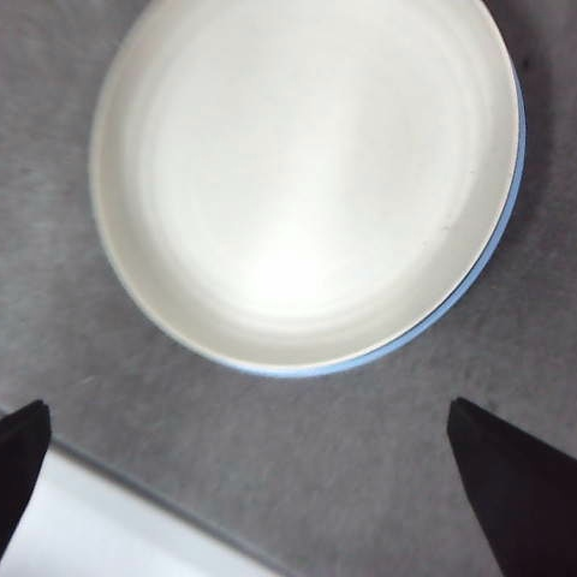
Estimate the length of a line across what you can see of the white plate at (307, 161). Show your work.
Physical size ≈ 20.9 cm
Opposite edges: (91, 187), (516, 187)
Size in pixels = 516 − 91 = 425 px
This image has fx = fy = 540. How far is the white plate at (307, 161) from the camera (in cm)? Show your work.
Distance from the camera = focal length × physical size / size in pixels = 540 × 20.9 / 425 = 26.6 cm
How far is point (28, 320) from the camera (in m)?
0.352
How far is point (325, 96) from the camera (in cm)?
26.8
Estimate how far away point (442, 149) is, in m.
0.243
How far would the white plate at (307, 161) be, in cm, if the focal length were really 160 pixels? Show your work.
Distance from the camera = focal length × physical size / size in pixels = 160 × 20.9 / 425 = 7.9 cm
